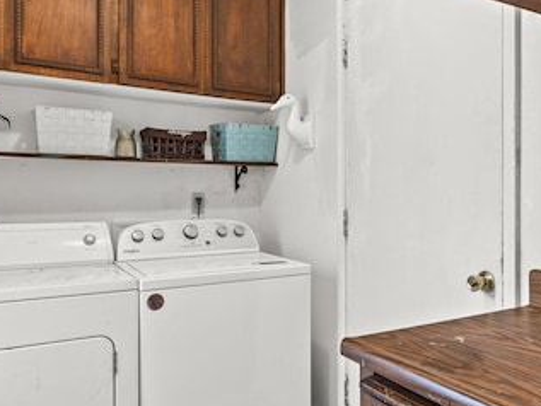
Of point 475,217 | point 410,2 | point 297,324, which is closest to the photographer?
point 475,217

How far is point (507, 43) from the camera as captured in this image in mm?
1415

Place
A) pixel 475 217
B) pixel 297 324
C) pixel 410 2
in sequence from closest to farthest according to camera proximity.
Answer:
pixel 475 217 → pixel 410 2 → pixel 297 324

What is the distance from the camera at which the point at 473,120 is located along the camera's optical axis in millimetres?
1545

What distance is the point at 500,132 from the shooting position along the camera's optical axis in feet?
4.74

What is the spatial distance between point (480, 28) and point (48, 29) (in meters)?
1.70

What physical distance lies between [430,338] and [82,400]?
1.33 m

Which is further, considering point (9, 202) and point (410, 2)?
point (9, 202)

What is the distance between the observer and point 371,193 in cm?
204

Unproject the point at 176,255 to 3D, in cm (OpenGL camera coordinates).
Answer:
(-41, -24, -235)

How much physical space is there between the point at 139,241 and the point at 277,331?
0.74 meters

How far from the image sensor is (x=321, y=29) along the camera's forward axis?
2368 mm

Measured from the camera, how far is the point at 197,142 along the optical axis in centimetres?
259

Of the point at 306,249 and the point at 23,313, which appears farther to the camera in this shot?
the point at 306,249

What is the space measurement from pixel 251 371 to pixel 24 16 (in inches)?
66.6

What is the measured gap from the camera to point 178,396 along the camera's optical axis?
1933 mm

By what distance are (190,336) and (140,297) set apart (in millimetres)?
242

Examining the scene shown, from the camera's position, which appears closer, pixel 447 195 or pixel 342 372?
pixel 447 195

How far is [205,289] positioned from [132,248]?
0.49 m

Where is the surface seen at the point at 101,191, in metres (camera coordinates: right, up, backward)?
(-0.80, 0.05, -2.56)

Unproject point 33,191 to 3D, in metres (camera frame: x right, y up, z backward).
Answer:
(-1.06, 0.05, -2.43)

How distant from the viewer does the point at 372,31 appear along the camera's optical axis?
2.02m

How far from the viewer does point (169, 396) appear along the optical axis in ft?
6.30
